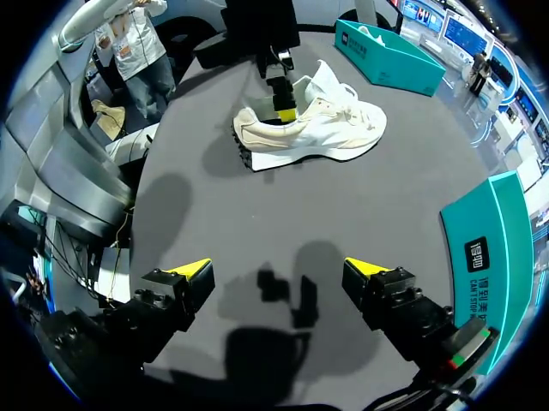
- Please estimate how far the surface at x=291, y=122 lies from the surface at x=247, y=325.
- 29.3 cm.
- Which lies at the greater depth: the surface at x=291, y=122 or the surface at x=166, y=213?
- The surface at x=166, y=213.
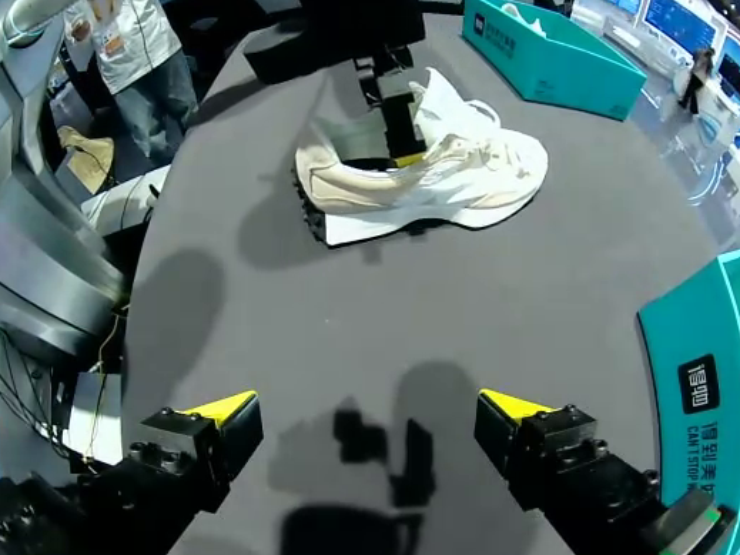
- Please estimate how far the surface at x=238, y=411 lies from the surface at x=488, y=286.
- 25.1 cm.
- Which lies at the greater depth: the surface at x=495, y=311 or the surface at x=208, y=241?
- The surface at x=208, y=241.
